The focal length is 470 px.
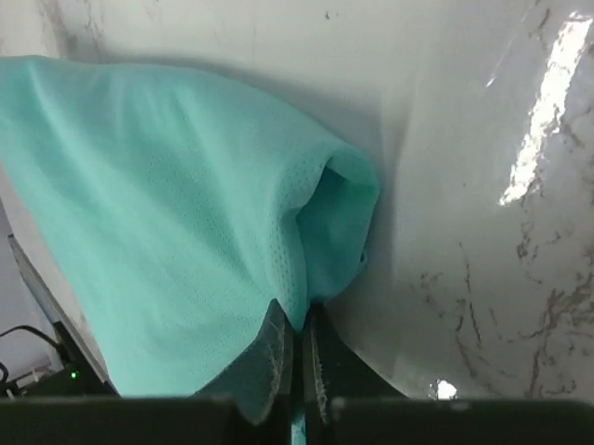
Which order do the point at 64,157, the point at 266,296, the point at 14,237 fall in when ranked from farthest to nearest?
the point at 14,237 → the point at 64,157 → the point at 266,296

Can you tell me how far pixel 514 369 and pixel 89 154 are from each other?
0.543 feet

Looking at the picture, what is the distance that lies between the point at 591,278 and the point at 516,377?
0.030m

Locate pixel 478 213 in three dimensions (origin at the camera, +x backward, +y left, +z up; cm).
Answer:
(-9.4, -3.7, 0.2)

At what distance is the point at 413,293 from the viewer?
115 millimetres

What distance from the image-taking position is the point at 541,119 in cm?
7.9

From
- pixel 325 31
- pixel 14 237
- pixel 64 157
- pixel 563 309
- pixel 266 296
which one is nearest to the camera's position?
pixel 563 309

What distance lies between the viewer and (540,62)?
77mm

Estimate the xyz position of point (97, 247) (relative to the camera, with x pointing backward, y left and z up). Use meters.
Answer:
(-0.213, 0.090, -0.011)

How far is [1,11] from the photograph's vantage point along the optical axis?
1.058 feet

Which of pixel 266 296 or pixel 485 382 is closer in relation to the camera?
pixel 485 382

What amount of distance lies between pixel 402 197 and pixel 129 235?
12.7 centimetres

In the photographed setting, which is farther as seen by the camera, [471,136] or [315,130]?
[315,130]

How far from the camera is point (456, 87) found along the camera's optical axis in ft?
0.294

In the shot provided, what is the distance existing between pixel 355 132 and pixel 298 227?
0.096 feet

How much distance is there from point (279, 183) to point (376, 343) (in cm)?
5.5

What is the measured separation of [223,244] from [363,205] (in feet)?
0.198

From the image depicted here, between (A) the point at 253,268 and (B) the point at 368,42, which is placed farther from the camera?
(A) the point at 253,268

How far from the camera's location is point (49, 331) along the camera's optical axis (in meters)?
0.707

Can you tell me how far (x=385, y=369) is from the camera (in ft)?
0.437

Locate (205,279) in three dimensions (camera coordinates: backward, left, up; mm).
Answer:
(-171, 33, -21)

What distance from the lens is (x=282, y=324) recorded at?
118 mm

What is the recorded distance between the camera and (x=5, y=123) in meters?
0.209
